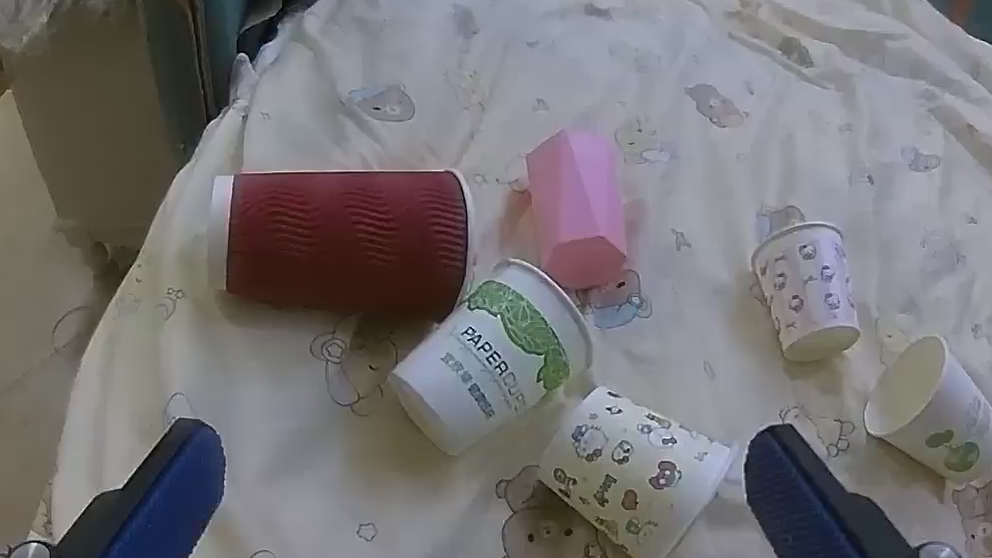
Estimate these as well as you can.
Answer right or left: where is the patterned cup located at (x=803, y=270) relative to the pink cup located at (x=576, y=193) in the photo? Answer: Right.
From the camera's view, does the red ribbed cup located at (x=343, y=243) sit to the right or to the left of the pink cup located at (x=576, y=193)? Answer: Left.
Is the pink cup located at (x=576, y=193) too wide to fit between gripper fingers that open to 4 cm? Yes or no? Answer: Yes.
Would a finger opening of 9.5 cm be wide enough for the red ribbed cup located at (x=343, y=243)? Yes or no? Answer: Yes.
